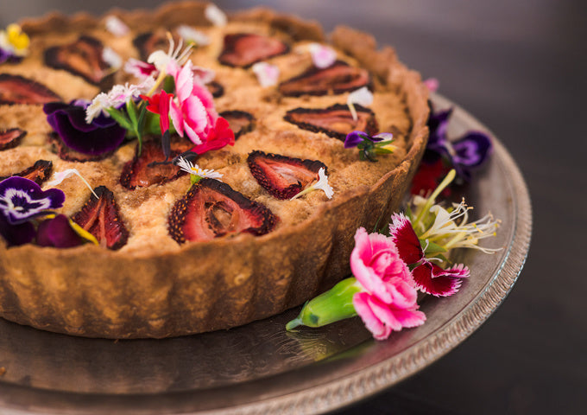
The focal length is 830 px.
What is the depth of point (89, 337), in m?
0.274
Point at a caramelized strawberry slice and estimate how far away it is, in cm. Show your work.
Position in the image: (217, 213)
Edge pixels: (170, 213), (276, 216)
Size in pixels = √((276 − 170)² + (216 − 213)²) = 106 px
Real size ≈ 3.5 cm
Depth = focal length × real size / size in pixels = 830 × 3.5 / 106 = 27.4 cm
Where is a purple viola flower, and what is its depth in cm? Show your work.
Position in the image: (82, 130)
Edge pixels: (43, 109), (119, 144)
Size in pixels = √((119 − 43)² + (144 − 109)²) = 84 px
Real size ≈ 3.1 cm
Depth = focal length × real size / size in pixels = 830 × 3.1 / 84 = 30.6 cm
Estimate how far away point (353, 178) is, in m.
0.306
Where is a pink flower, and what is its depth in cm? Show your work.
Position in the image: (383, 286)
Edge pixels: (363, 228), (397, 330)
Size in pixels = √((397 − 363)² + (330 − 228)²) = 108 px
Real size ≈ 3.4 cm
Depth = focal length × real size / size in pixels = 830 × 3.4 / 108 = 26.1 cm
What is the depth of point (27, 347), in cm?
27.0
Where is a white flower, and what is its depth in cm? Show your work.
Position in the image: (116, 98)
Edge pixels: (85, 112), (154, 79)
Size in pixels = √((154 − 85)² + (112 − 79)²) = 76 px
Real size ≈ 2.7 cm
Depth = focal length × real size / size in pixels = 830 × 2.7 / 76 = 29.5 cm
